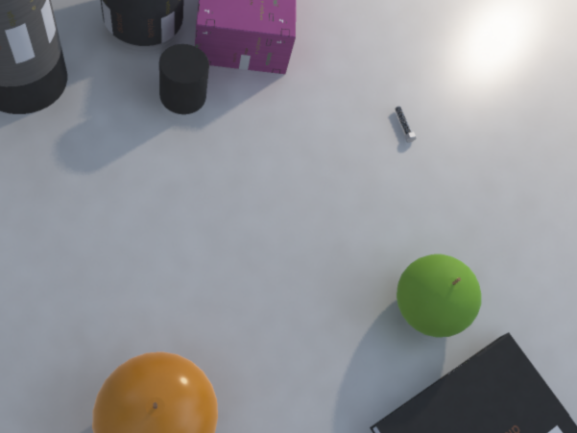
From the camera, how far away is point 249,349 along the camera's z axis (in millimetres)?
483

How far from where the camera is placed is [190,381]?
0.402m

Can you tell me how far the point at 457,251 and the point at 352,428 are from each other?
0.177 metres

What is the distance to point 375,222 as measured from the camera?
547 millimetres

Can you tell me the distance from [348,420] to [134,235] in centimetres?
21.7

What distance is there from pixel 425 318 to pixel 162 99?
11.31 inches

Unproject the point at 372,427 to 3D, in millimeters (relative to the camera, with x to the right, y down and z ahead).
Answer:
(62, 156, 475)

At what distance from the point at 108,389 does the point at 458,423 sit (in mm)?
252

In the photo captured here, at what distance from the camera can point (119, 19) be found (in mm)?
547

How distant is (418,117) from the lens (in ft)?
1.971

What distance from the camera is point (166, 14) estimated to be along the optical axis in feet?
1.800

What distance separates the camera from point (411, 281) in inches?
18.89

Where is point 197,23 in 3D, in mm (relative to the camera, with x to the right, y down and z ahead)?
(-78, -164, 534)

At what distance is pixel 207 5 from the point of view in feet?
1.786

